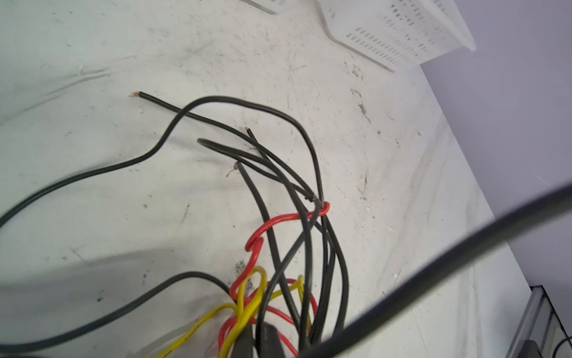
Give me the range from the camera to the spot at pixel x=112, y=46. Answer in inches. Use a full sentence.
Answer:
The depth of the spot at pixel x=112, y=46 is 6.4 inches.
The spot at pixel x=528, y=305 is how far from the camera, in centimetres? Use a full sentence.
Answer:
The range from the camera to the spot at pixel x=528, y=305 is 50.3 centimetres.
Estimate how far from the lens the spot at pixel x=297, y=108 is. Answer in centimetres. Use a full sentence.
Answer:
Looking through the camera, the spot at pixel x=297, y=108 is about 26.9 centimetres away.
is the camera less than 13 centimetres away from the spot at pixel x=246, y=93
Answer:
no
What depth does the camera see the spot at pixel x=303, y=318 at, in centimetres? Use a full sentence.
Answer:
The estimated depth of the spot at pixel x=303, y=318 from the camera is 10.4 centimetres.
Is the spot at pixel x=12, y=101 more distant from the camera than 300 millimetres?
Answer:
no
